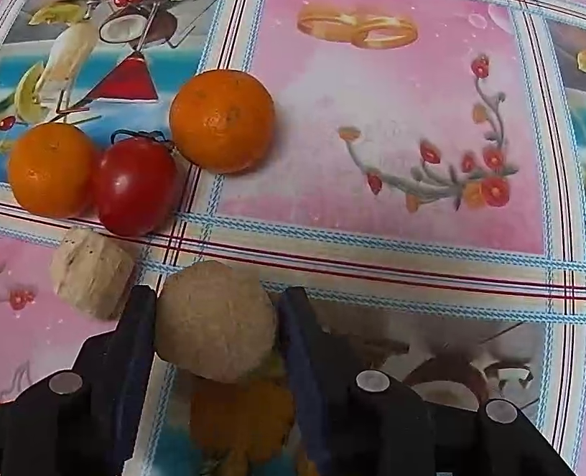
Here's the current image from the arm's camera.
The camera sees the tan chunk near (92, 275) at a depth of 4.7 inches.
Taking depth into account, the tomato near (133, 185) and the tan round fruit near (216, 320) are 2.0 inches apart.
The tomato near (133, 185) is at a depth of 5.0 inches.
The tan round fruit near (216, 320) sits 4.3 inches from the camera.
